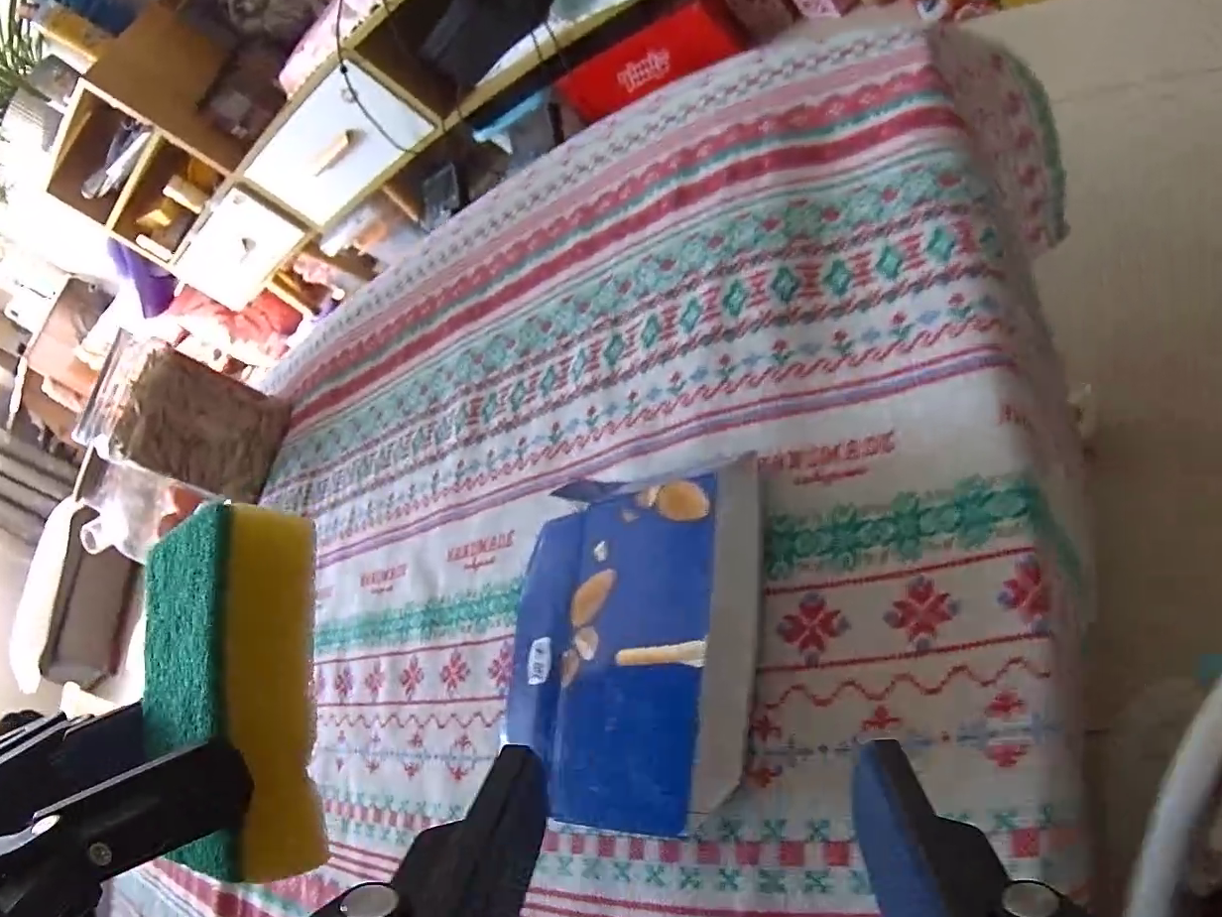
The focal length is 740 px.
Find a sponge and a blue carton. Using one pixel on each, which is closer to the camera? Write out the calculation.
Sponge: pixel (229, 584), depth ≈ 14.7 cm
Blue carton: pixel (642, 588), depth ≈ 18.3 cm
Depths: 14.7 < 18.3
Answer: sponge
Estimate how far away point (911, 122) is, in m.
0.225
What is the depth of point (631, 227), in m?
0.282
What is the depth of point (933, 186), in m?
0.212
